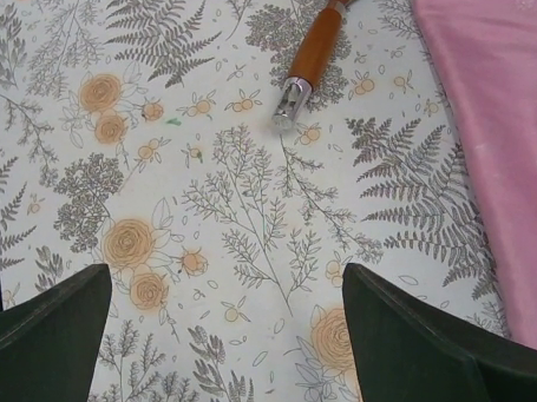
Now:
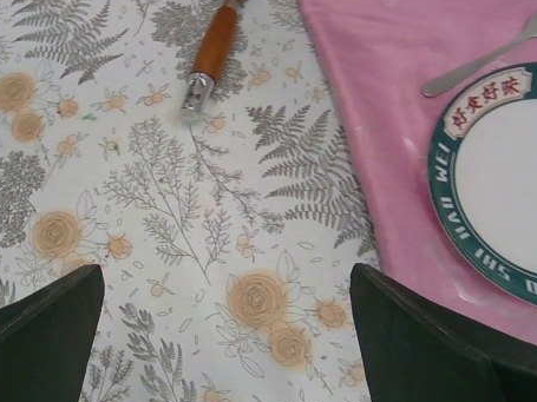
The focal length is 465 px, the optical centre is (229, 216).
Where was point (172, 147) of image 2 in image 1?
[260, 158]
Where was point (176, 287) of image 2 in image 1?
[253, 313]
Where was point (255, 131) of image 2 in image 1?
[354, 145]
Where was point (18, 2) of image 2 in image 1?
[113, 5]
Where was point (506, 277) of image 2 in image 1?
out of view
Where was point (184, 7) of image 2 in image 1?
[283, 10]
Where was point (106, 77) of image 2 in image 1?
[195, 81]
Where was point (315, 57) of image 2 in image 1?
[429, 65]
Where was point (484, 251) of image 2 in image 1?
out of view
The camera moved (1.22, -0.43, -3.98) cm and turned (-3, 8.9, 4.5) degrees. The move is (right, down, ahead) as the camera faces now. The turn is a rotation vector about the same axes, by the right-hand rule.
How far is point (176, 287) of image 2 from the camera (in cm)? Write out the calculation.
Same point in image 1: (253, 313)
Lens distortion: small
Without the rotation = (253, 313) rotated by (3, -8.9, -4.5) degrees = (187, 289)
Disparity in x = 187 − 176 = 11 px
Pixels from centre = 187 − 229 = -42 px
Depth = (focal length × move right − pixels from centre × move ahead) / disparity = (465 × 1.22 − (-42) × (-3.98)) / 11 = (567.3 − 167.16) / 11 = 400.14 / 11 = 36.4 cm
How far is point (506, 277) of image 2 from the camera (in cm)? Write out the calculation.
Same point in image 1: out of view, so can't triangulate
Depth by eye ≈ 32.6 cm
